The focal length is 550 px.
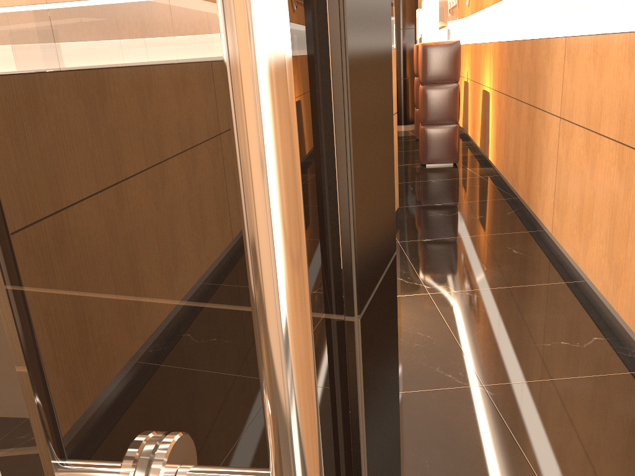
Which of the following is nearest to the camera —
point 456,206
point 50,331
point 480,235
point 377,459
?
point 50,331

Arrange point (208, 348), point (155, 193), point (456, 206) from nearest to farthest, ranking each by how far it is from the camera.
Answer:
point (155, 193), point (208, 348), point (456, 206)

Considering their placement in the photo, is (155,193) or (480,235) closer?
(155,193)

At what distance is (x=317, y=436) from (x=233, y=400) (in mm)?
147

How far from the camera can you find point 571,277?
349 cm

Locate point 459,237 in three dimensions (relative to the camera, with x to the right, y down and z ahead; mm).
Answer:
(1128, -7, 4360)

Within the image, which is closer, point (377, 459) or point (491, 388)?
point (377, 459)

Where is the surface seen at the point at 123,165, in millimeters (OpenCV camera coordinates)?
(-81, -30, 231)

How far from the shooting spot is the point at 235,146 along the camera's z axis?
20 cm

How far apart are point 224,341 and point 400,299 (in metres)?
3.06

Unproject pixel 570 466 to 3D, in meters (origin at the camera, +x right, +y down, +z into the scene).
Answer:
(0.90, 0.81, 1.95)

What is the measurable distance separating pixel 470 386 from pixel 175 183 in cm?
239

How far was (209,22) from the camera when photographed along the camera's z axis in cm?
34

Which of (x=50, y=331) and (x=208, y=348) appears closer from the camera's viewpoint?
(x=50, y=331)

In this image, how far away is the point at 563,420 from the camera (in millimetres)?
2189

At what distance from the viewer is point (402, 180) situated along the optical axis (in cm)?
635

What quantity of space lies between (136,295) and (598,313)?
3227 mm

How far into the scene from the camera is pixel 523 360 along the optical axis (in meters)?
2.62

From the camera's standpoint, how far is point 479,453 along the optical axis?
6.71 feet

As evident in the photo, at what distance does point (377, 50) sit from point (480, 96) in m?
6.60

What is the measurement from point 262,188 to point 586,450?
2.23 metres

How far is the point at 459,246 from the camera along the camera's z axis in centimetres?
416

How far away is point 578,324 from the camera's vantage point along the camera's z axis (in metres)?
2.91
